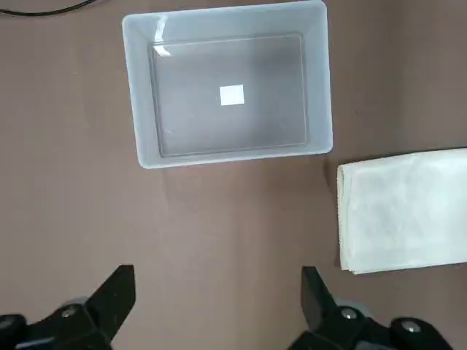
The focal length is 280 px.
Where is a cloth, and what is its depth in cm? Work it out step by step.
Position in the image: (403, 203)
Opposite edges: (400, 156), (408, 268)
Apparent size = sqrt((408 - 400)^2 + (268 - 156)^2) = 112 px
Physical size: about 24.0 cm
Depth = focal length * physical size / apparent size = 280 * 24.0 / 112 = 60.0 cm
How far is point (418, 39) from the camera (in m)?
0.553
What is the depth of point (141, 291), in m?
0.598
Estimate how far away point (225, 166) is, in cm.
57.2
